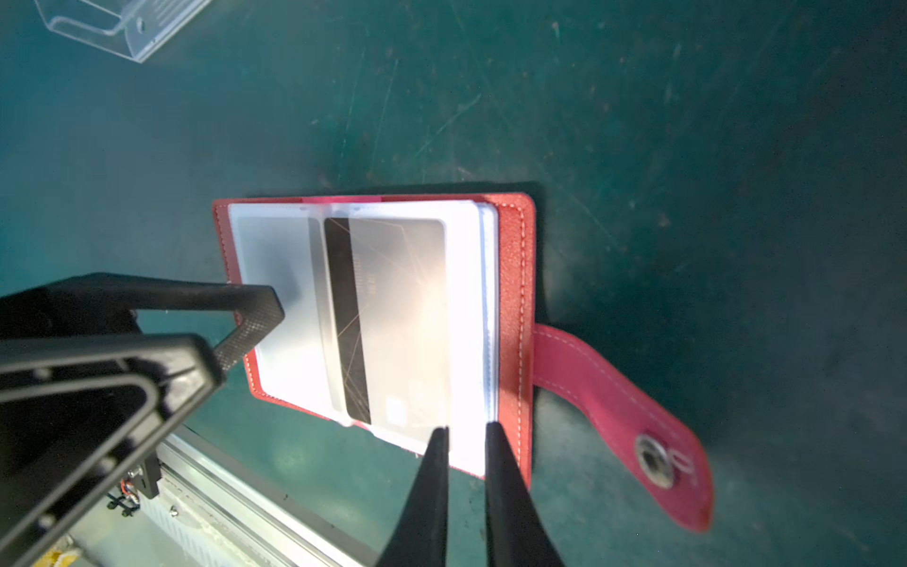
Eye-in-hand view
1. From the viewpoint of someone facing the lens, which side is the metal rail at pixel x=235, y=495 on when compared to the dark credit card at pixel x=389, y=313, left or right?
right
2. Applying a synthetic depth-of-field filter focused right near the lens, which would lose less detail, the metal rail at pixel x=235, y=495 or the dark credit card at pixel x=389, y=313?
the dark credit card
3. Swinging the camera left or right: which one points it more at the metal rail at pixel x=235, y=495?
left
